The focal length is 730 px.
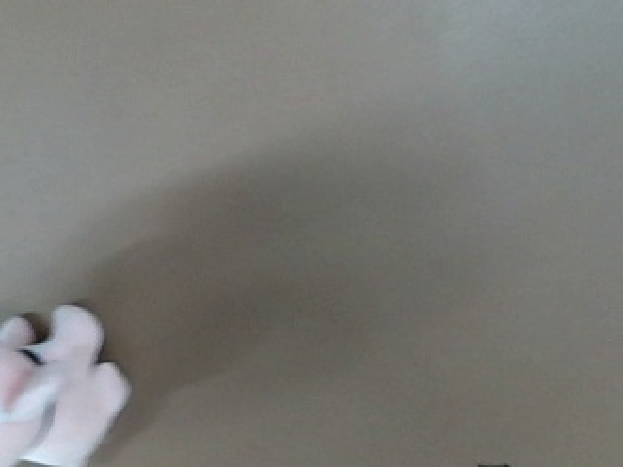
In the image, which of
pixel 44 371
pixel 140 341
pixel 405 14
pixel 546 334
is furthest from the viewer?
pixel 140 341

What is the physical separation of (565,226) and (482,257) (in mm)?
62

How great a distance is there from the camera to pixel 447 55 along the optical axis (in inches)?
20.06

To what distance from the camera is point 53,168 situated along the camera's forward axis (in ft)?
1.864

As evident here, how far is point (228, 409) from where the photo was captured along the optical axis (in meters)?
0.593

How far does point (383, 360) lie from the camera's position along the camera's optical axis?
1.855 ft

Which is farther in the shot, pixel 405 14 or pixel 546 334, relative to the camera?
pixel 546 334

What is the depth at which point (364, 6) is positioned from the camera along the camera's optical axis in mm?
510

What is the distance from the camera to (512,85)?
19.99 inches

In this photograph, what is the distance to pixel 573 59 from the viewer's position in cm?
49.9

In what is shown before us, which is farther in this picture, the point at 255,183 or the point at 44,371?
the point at 255,183

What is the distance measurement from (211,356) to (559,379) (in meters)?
0.269

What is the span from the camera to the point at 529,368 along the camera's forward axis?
551 millimetres

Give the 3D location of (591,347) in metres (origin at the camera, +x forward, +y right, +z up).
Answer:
(0.541, 0.208, -0.084)

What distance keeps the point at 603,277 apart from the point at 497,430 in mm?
142

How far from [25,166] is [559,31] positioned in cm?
41.2

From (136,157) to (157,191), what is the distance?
0.099 feet

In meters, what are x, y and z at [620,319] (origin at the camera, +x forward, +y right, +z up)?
(0.534, 0.226, -0.063)

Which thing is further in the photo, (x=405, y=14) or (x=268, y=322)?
(x=268, y=322)

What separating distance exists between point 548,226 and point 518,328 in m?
0.080

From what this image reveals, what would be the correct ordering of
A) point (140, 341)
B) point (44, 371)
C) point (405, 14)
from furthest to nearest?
1. point (140, 341)
2. point (405, 14)
3. point (44, 371)

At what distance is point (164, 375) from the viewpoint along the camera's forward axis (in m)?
0.594

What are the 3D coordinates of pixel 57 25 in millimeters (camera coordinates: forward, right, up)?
(542, -191, 157)
